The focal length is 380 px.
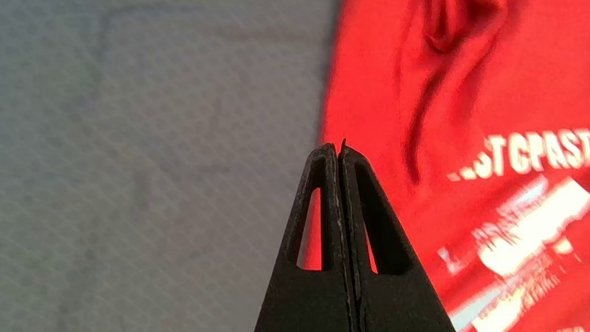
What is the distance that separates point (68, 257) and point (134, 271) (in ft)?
0.106

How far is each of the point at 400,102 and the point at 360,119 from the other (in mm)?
27

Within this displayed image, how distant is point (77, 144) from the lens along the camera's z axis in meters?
0.186

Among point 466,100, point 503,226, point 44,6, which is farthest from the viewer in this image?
point 503,226

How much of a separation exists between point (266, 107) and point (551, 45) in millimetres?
209

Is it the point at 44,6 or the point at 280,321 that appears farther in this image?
the point at 44,6

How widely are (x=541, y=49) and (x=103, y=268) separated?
310 mm

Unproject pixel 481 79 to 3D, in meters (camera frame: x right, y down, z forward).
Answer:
(0.106, -0.049, 0.210)

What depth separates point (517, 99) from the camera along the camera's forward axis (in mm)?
257

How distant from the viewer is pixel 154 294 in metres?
0.204

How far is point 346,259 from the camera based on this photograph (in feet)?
0.278

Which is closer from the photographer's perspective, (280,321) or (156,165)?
(280,321)

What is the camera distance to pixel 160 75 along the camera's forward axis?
196 millimetres

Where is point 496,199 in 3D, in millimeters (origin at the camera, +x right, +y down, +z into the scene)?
(138, 22, 252)

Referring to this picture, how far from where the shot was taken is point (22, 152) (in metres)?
0.179

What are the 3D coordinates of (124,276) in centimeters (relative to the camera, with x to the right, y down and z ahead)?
(-9.0, 5.8, 19.8)

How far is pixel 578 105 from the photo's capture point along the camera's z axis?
27.1 centimetres

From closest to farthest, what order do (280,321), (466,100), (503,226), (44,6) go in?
(280,321), (44,6), (466,100), (503,226)

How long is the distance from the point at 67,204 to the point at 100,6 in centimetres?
9.9

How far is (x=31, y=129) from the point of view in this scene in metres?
0.180

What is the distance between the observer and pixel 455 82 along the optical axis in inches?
8.42

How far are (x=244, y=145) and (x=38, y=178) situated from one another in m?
0.101

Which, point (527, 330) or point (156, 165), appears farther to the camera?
point (527, 330)
